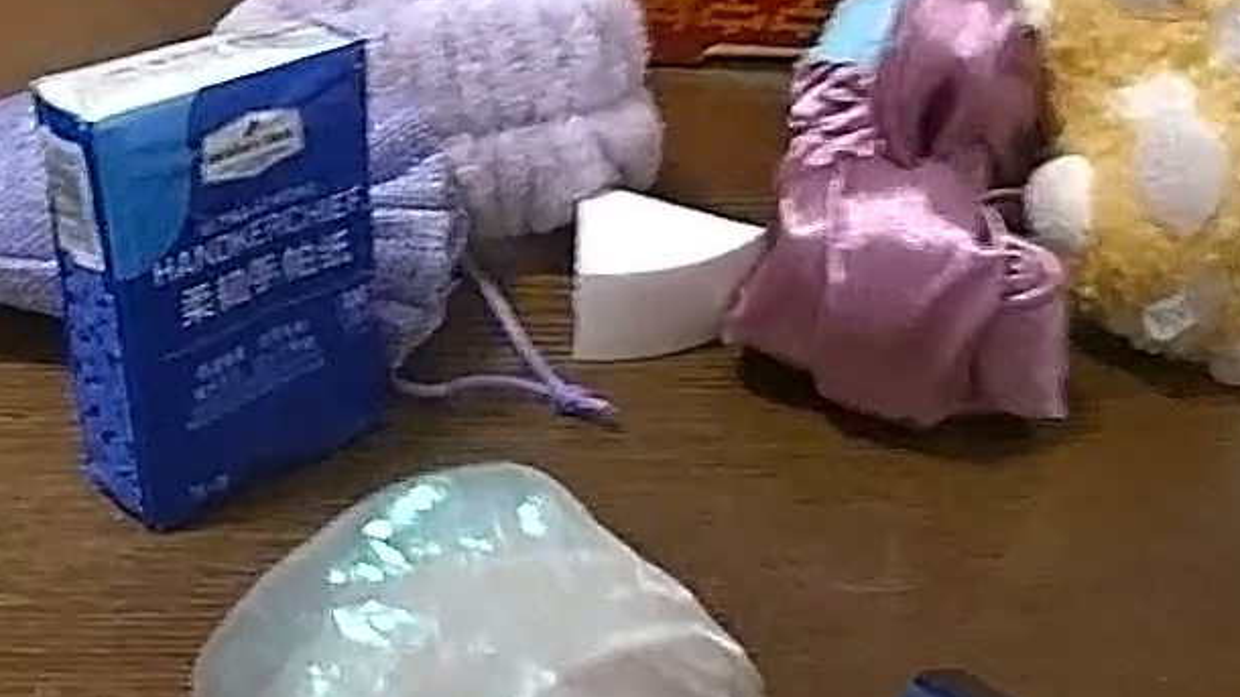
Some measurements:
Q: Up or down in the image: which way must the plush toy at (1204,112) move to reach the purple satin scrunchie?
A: down
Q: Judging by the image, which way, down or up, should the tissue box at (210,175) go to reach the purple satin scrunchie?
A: down
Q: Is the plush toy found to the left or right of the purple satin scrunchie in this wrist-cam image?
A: right
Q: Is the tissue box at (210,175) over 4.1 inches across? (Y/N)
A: N.
